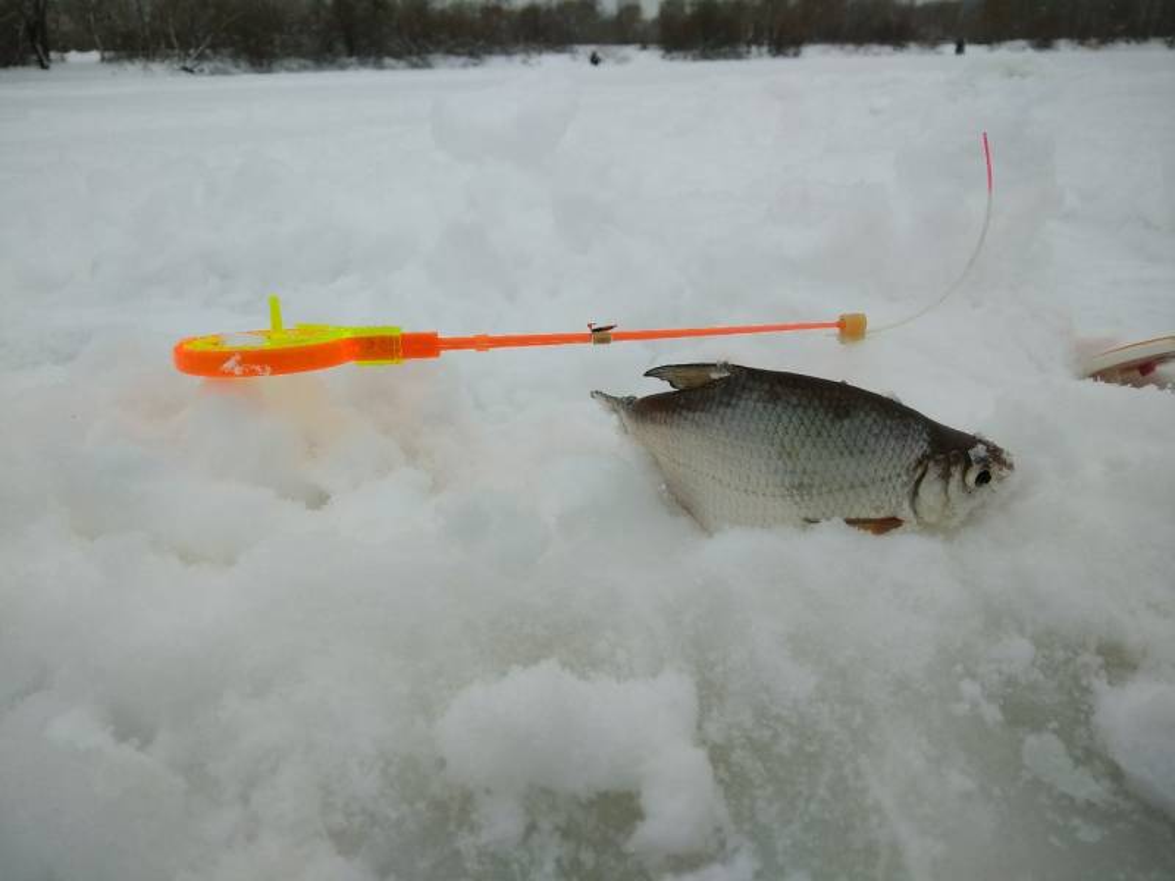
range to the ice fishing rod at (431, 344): 38.9 cm
